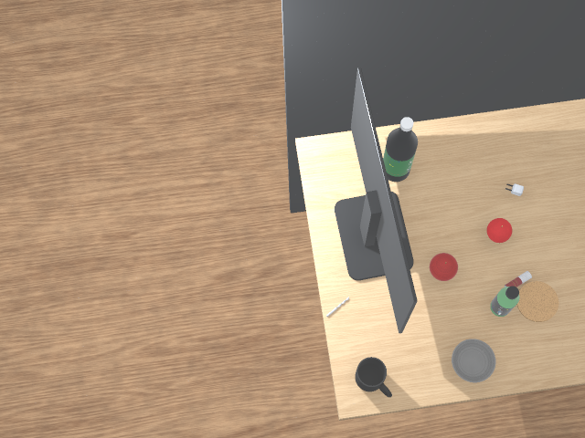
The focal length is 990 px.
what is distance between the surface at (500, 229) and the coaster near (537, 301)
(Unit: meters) 0.20 metres.
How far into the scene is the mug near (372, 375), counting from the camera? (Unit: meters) 2.45 metres.
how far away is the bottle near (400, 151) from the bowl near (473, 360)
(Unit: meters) 0.55 metres.
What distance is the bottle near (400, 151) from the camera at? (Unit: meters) 2.42 metres.
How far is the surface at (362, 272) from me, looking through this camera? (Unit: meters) 2.52 metres.
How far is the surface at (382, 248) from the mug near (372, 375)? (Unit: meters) 0.32 metres.
